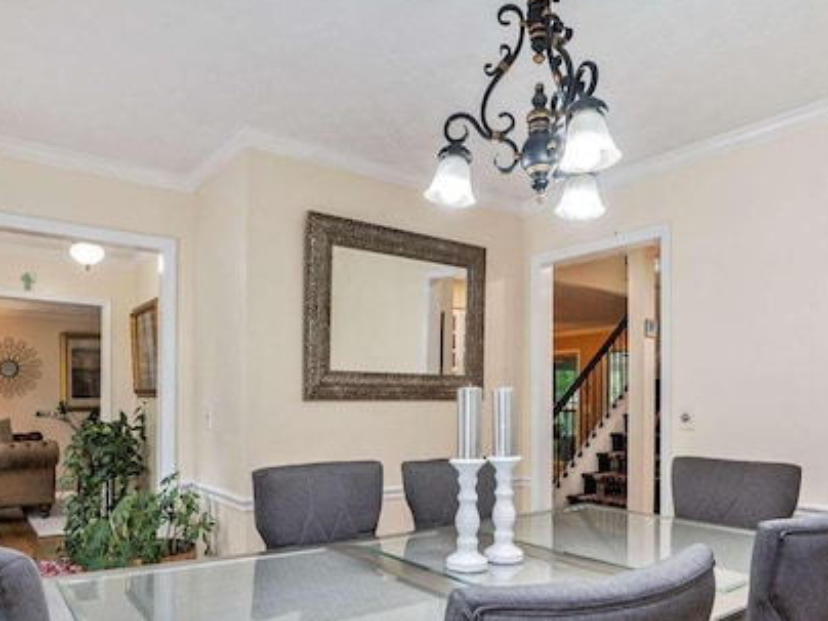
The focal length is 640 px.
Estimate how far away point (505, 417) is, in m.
1.701
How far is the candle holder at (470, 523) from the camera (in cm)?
171.1
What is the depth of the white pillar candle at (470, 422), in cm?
164.9
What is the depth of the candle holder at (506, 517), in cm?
177.1
